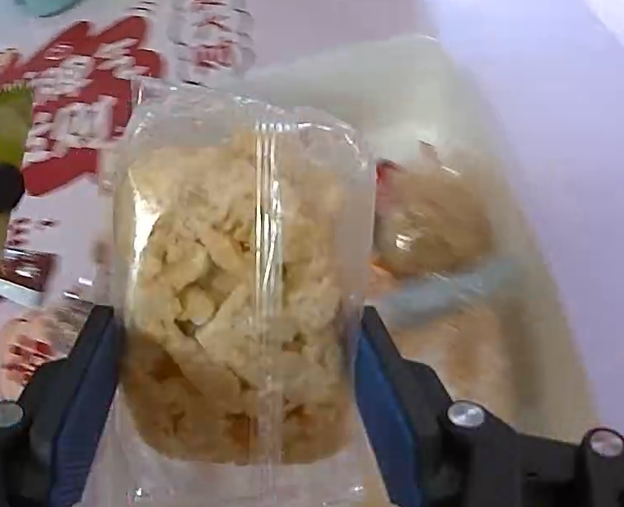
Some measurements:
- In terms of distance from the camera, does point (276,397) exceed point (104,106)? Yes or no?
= No
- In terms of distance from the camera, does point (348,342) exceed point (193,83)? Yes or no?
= No
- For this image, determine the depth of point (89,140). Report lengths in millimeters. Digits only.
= 457
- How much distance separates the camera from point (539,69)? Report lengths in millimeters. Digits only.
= 411
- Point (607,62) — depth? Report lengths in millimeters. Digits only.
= 404
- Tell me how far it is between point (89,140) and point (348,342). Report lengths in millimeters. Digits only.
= 431
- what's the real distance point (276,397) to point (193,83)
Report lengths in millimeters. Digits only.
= 423
